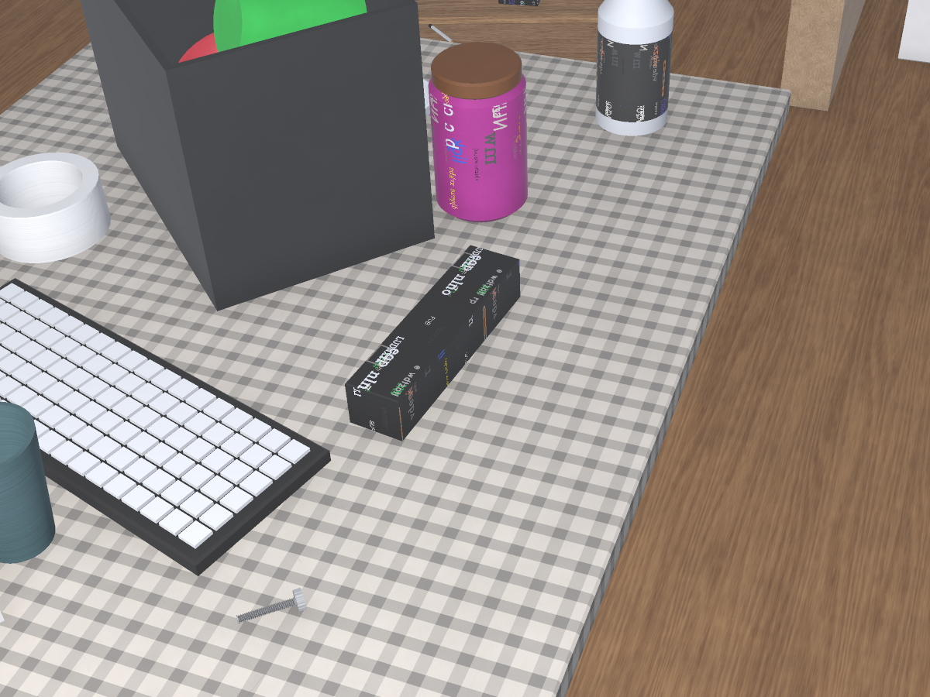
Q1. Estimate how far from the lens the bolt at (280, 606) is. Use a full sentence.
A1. From where the picture was taken, the bolt at (280, 606) is about 32.4 inches away.

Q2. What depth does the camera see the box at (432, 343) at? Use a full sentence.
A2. Along the camera's viewing axis, the box at (432, 343) is 37.9 inches out.

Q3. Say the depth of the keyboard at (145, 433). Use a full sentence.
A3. The z-distance from the camera to the keyboard at (145, 433) is 36.9 inches.

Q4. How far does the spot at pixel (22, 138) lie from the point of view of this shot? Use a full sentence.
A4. In camera coordinates, the spot at pixel (22, 138) has a depth of 51.0 inches.

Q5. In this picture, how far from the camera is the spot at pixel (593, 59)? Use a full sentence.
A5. Along the camera's viewing axis, the spot at pixel (593, 59) is 118.5 inches out.

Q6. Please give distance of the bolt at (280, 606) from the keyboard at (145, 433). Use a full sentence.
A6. In the real scene, the bolt at (280, 606) and the keyboard at (145, 433) are separated by 7.5 inches, point to point.

